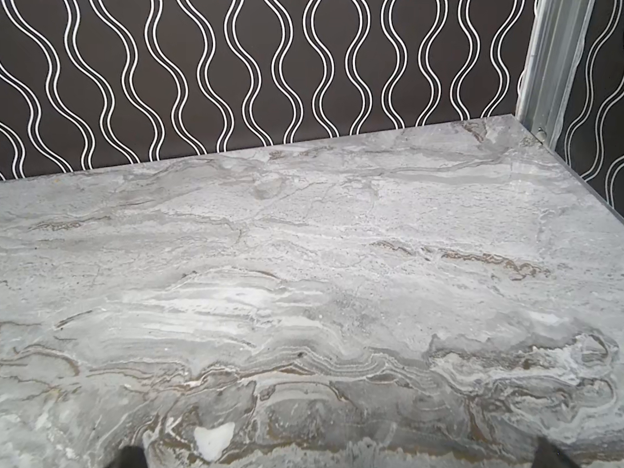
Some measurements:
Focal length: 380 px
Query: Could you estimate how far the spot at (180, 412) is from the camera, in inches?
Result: Somewhere near 8.4 inches.
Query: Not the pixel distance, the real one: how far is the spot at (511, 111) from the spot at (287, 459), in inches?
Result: ~17.6 inches
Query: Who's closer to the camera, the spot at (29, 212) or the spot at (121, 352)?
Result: Pretty sure it's the spot at (121, 352).
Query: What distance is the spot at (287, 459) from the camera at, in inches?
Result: The depth is 7.3 inches.
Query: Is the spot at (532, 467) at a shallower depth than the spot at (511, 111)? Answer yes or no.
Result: Yes.
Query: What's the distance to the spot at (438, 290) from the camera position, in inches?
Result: The depth is 9.9 inches.
